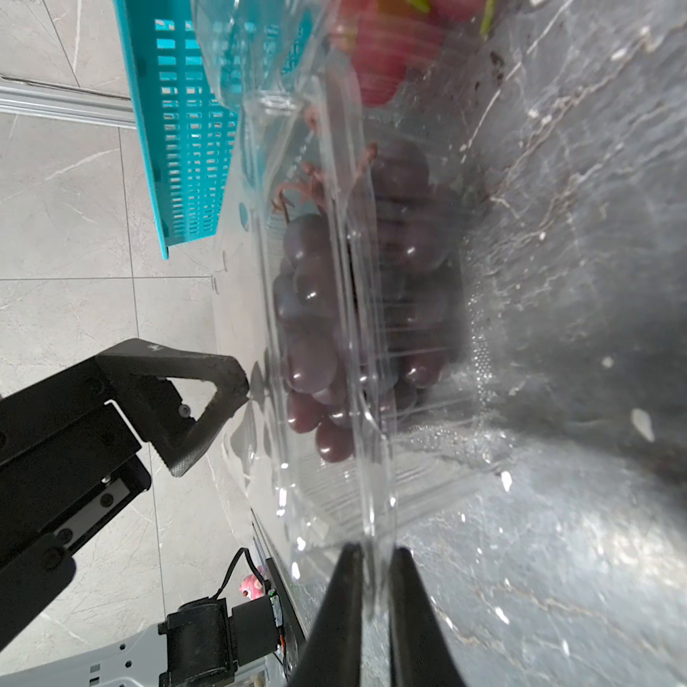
Where do I need to move, side to side and up and down, to be pointing at the teal basket located at (185,127), in m?

left by 0.129 / up by 0.094

what's the forward distance to the teal basket located at (185,127) from the fingertips along the tool axis
I need it in m. Number only.

0.218

